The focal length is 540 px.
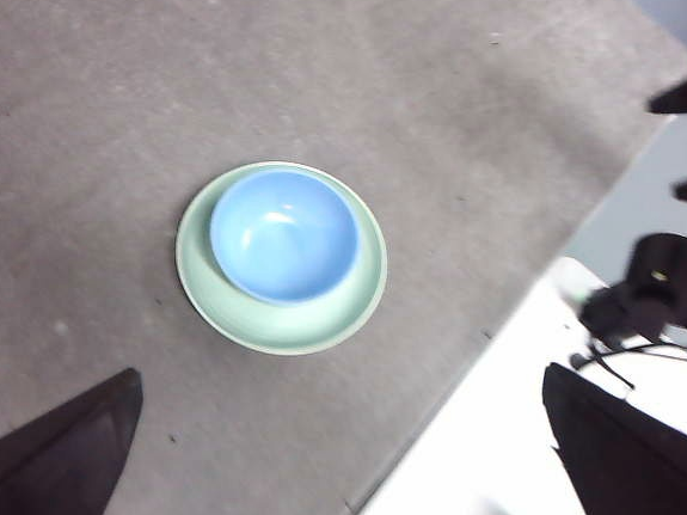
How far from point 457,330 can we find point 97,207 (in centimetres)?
37.3

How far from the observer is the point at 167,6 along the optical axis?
24.67 inches

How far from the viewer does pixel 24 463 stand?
8.5 centimetres

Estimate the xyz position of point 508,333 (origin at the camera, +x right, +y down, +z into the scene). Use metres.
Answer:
(0.173, 0.080, 0.572)

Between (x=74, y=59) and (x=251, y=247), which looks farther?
(x=74, y=59)

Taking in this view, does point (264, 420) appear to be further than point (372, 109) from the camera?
No

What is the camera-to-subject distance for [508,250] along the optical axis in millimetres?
613

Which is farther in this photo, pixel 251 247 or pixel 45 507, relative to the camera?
pixel 251 247

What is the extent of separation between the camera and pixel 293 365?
1.653 feet

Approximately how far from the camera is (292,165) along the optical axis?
575 millimetres

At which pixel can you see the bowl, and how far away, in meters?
(283, 234), 0.537 meters

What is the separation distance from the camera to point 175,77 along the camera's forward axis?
0.59 metres

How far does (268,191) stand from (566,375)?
0.43 meters

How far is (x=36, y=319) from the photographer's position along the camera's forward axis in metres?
0.46

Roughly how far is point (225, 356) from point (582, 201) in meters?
0.47

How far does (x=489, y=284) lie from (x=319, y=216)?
203 mm

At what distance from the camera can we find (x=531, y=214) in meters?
0.64

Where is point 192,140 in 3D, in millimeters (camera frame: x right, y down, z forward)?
(-158, -123, 568)
